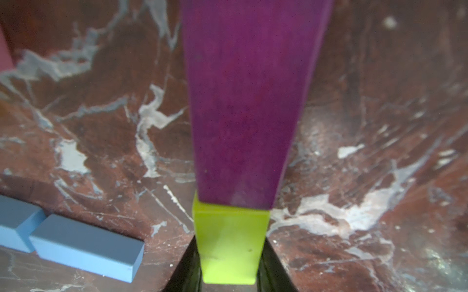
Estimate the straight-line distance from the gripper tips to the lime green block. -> approx. 2.8 cm
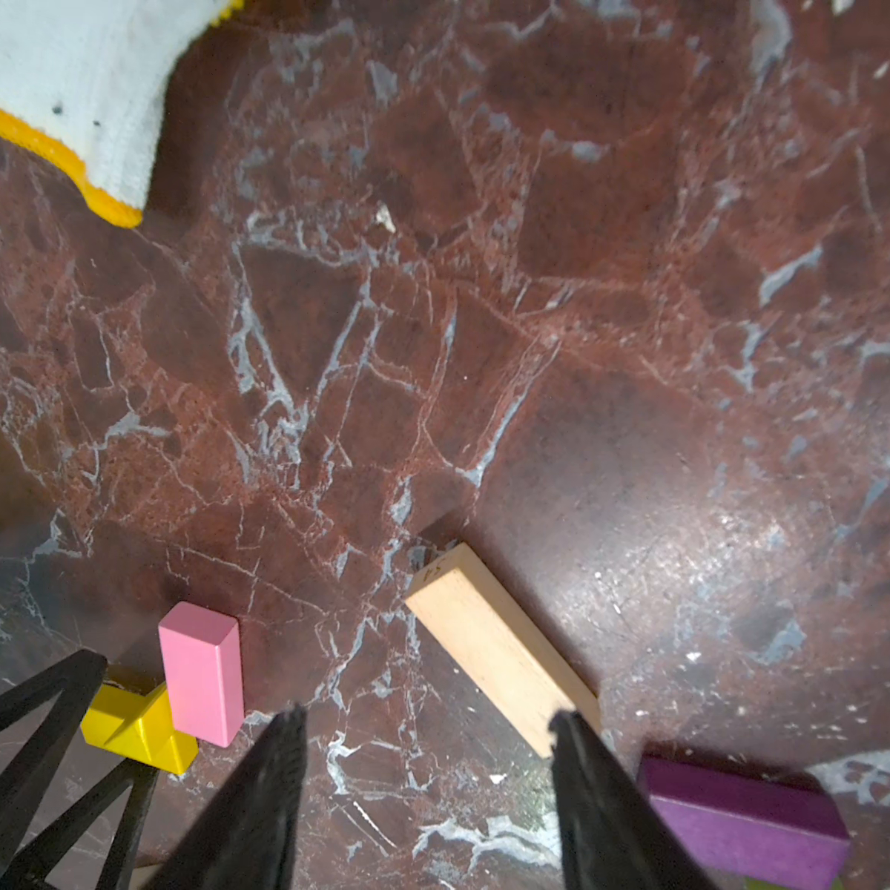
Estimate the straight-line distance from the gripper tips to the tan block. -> approx. 7.4 cm
